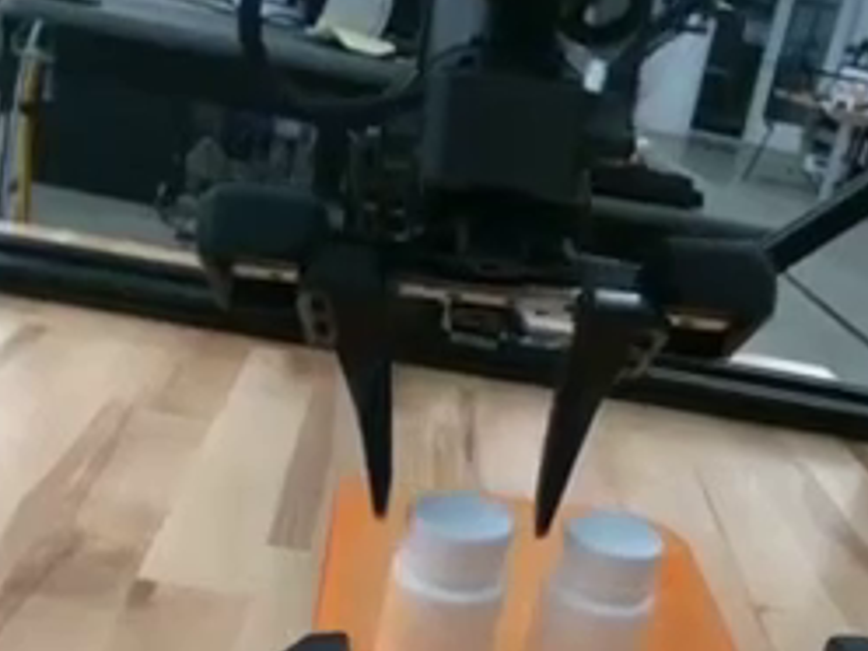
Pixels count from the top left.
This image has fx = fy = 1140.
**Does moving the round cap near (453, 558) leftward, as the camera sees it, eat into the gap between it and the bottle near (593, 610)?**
no

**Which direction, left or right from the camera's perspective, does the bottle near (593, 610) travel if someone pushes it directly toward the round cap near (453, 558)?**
left

